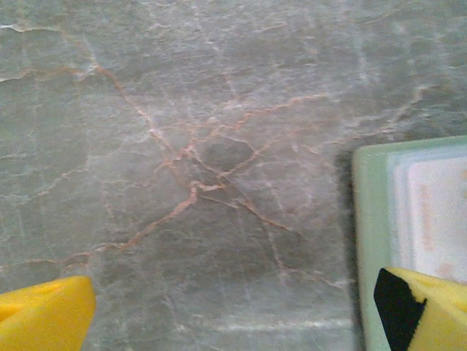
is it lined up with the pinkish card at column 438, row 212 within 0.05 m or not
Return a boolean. False
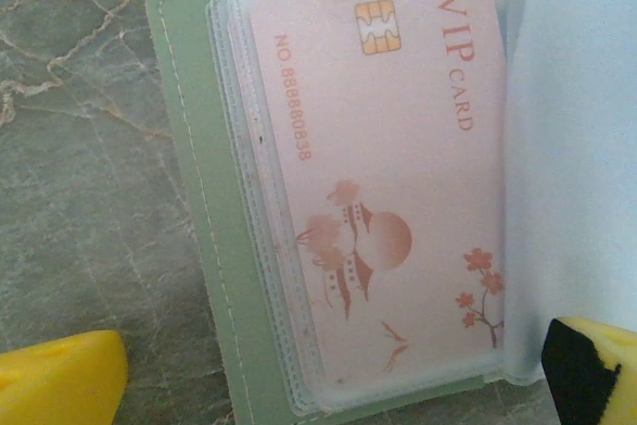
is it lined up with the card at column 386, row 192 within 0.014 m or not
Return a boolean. False
